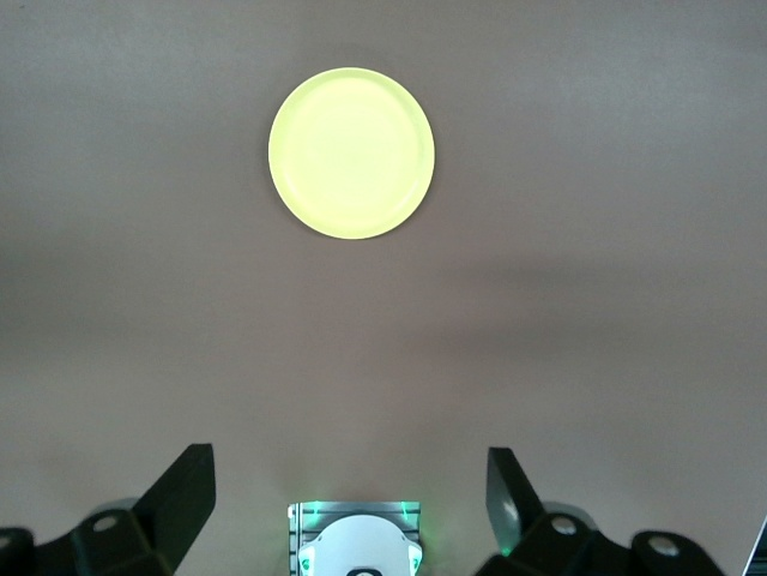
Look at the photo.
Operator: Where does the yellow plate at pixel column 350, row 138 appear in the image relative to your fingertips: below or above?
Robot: above
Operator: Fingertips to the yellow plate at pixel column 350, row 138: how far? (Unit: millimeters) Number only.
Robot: 427
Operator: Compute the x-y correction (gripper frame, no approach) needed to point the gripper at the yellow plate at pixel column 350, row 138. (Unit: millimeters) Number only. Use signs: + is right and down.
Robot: [-26, -187]
